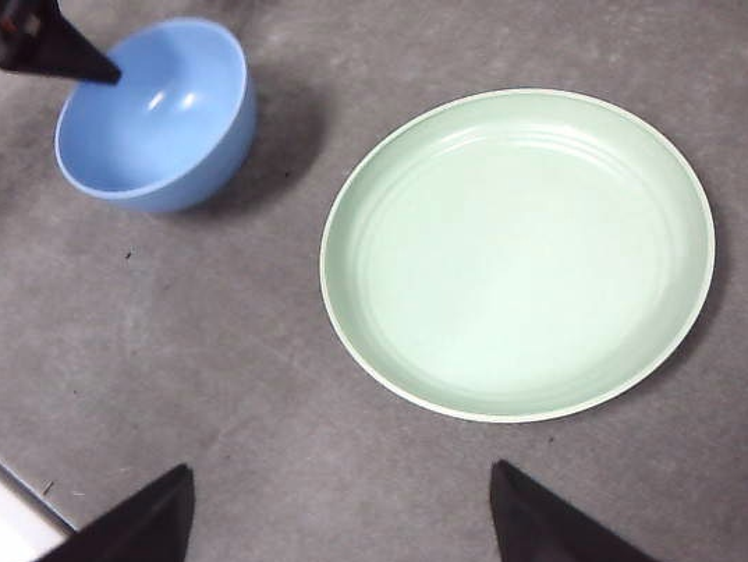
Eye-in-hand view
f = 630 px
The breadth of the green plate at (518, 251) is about 199 millimeters.
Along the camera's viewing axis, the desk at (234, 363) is 376 millimeters out.
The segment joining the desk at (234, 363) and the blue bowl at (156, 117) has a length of 207 millimeters.
